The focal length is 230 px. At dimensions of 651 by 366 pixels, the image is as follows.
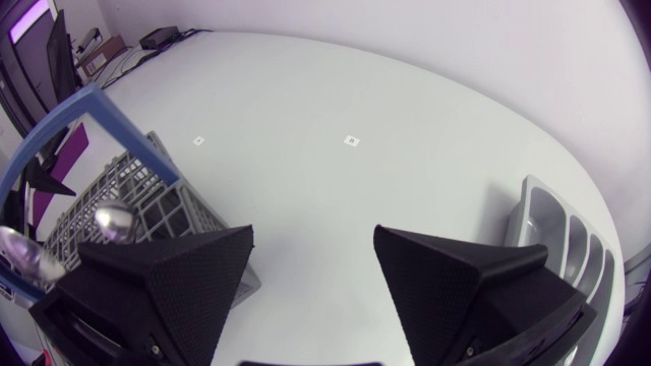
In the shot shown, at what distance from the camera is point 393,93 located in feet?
1.196

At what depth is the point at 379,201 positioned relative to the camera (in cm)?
25.3

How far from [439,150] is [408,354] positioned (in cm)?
25.6

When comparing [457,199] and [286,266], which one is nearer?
[286,266]

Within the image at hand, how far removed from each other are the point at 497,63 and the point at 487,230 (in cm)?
33.5

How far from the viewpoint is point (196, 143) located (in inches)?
12.96

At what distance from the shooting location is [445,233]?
0.222 m

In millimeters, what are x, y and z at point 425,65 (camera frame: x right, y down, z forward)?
(236, -229, 422)

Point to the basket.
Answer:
(153, 207)

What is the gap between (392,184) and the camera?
264 millimetres

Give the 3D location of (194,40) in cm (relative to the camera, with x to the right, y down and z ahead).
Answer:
(-43.4, -47.0, 64.8)

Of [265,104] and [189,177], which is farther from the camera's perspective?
[265,104]

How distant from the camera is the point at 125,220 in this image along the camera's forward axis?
4.56 inches

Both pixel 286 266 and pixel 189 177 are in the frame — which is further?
pixel 189 177

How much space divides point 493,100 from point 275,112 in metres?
0.429

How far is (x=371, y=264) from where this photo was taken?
213 mm

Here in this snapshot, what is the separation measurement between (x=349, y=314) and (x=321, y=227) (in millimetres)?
97

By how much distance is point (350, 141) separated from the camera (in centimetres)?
30.6
